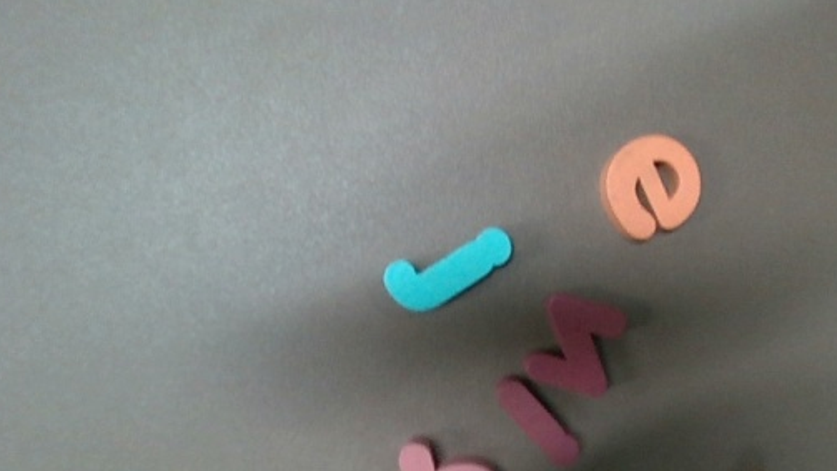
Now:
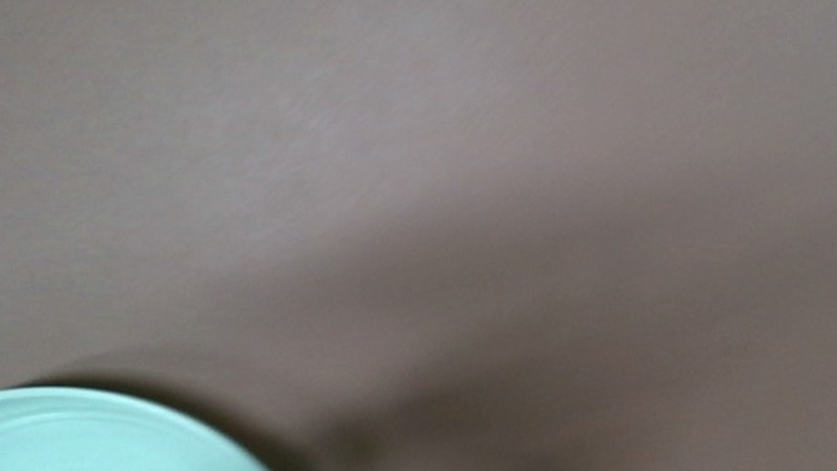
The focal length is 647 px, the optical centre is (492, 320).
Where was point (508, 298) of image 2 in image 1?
out of view
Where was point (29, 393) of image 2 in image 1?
out of view
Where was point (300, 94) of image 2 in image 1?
out of view
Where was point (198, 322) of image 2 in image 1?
out of view
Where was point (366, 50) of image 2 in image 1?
out of view
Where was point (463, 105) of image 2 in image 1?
out of view
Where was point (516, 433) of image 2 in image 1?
out of view
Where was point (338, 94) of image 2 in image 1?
out of view
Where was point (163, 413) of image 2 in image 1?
out of view
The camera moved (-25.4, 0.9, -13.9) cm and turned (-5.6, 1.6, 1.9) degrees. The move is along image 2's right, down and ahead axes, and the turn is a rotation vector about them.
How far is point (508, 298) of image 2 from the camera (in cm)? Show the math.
Match in image 1: out of view, so can't triangulate
Depth ≈ 27.8 cm
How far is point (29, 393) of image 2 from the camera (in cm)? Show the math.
Match in image 1: out of view, so can't triangulate
Depth ≈ 23.2 cm
